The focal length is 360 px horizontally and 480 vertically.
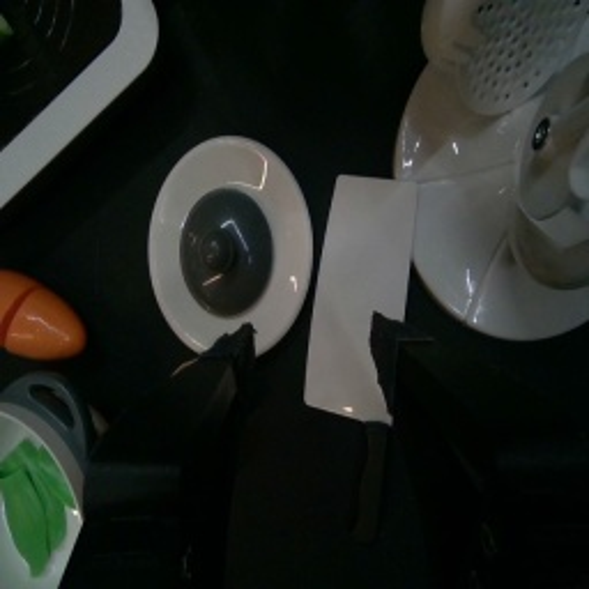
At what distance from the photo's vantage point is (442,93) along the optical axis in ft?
0.716

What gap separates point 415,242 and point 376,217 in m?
0.026

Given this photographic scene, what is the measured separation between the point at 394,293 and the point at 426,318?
23 mm

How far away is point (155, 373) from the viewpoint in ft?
0.806

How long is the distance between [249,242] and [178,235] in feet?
0.159

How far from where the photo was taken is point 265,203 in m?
0.229

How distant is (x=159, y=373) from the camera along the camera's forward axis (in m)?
0.246

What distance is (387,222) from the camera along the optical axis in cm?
22.3

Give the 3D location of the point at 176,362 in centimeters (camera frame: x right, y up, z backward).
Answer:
(-8.2, -3.5, -24.4)

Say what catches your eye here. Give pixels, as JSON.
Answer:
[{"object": "white card", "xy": [362, 288]}, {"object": "white kettle", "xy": [518, 187]}, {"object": "round saucer", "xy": [233, 238]}]

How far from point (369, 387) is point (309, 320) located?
0.048 meters

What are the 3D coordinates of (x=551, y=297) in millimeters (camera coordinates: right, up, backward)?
(146, -2, -205)

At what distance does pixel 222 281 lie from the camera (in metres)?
0.229

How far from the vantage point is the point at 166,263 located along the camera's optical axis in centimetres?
23.5

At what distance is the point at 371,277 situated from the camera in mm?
223
